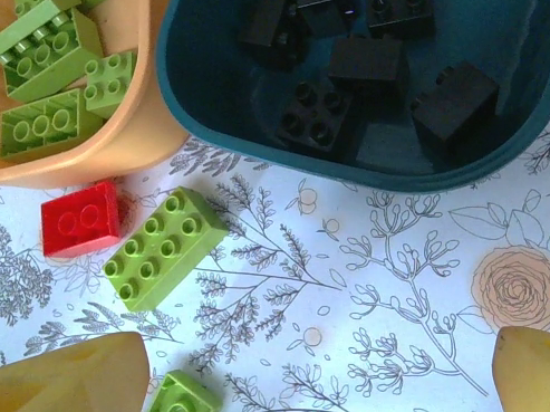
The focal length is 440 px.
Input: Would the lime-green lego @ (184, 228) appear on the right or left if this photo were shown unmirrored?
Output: left
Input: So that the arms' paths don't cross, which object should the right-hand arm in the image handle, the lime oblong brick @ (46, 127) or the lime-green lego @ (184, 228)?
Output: the lime-green lego
